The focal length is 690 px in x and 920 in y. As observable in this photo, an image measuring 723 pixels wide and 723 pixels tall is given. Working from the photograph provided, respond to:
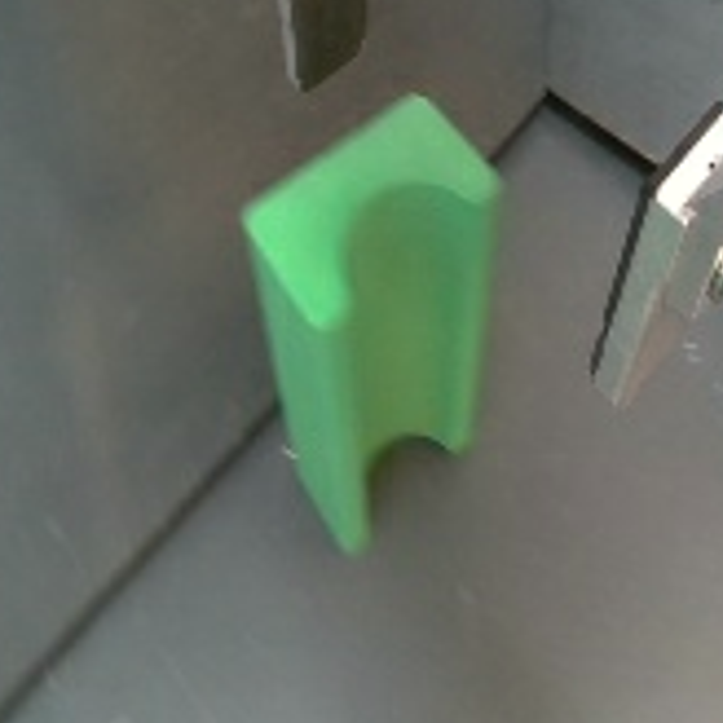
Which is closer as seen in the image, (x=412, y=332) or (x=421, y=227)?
(x=421, y=227)

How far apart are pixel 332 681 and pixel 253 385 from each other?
0.272ft

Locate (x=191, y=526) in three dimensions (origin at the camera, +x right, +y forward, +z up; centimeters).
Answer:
(-6.0, 25.3, -4.4)

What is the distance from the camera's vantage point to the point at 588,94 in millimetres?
318

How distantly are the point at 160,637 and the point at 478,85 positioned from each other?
21.2 cm

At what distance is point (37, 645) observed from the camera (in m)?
0.225

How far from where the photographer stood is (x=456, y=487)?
25.3cm

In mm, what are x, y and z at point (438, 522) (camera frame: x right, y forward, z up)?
(28, 247, -43)

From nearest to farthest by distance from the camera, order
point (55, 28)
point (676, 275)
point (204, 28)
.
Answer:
point (676, 275) → point (55, 28) → point (204, 28)

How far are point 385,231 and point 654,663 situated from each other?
13.9 centimetres

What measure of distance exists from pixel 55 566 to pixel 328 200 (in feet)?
0.421

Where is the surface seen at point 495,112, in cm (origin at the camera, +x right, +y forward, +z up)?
(6.2, 31.1, 8.6)

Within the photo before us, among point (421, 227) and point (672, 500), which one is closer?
point (421, 227)

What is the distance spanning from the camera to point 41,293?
0.727 ft

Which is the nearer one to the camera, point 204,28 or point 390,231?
point 390,231

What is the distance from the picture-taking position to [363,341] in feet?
0.670

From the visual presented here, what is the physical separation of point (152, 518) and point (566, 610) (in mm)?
142

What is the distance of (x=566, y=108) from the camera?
333 mm

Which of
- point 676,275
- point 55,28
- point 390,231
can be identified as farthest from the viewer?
point 55,28

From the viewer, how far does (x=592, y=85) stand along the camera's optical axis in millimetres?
317

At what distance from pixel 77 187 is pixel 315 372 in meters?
0.101

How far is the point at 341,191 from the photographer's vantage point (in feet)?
0.589

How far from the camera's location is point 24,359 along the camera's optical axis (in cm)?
22.0
